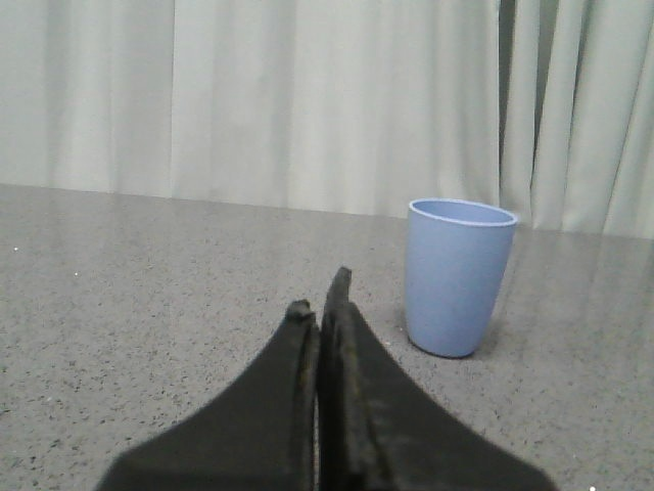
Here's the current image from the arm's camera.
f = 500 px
farther from lens, the spot at (413, 360) or the spot at (343, 134) - the spot at (343, 134)
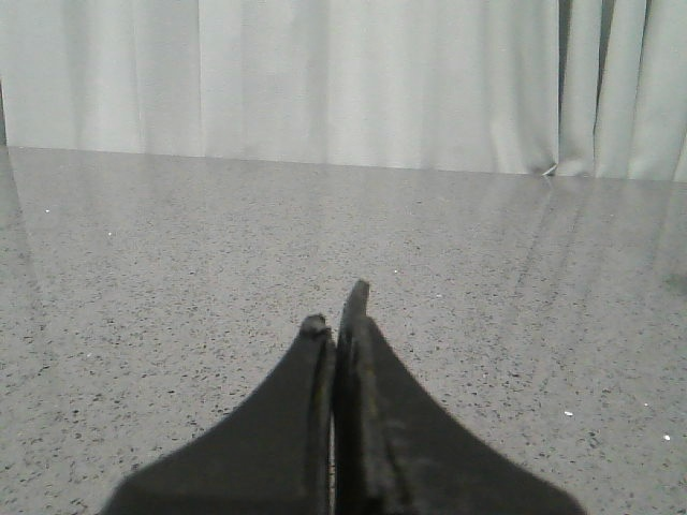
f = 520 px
farther from lens, the spot at (498, 67) or the spot at (632, 425) - the spot at (498, 67)
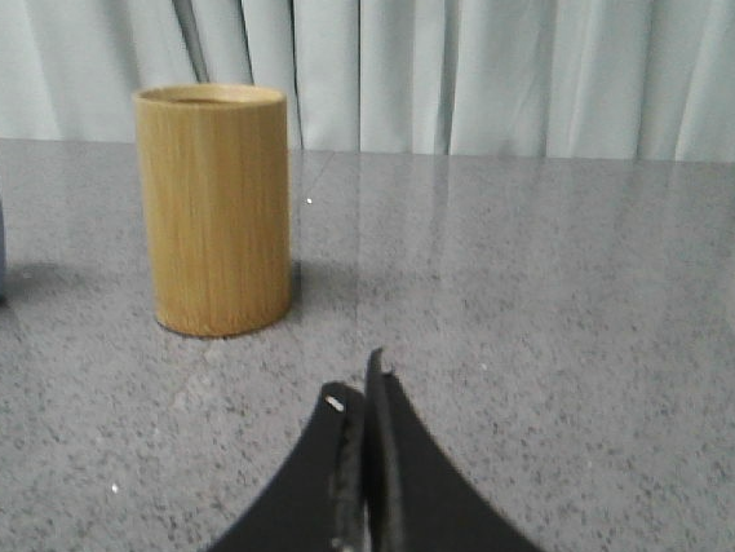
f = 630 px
farther from lens, the spot at (177, 75) or the spot at (519, 469) - the spot at (177, 75)
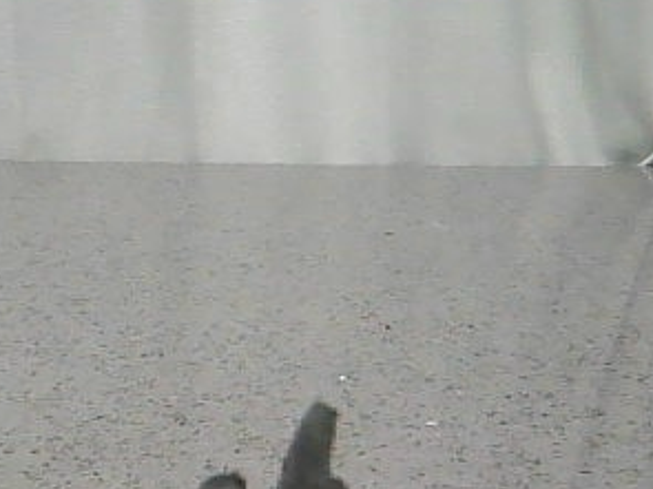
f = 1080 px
farther from lens, the spot at (273, 359) or the spot at (1, 109) - the spot at (1, 109)
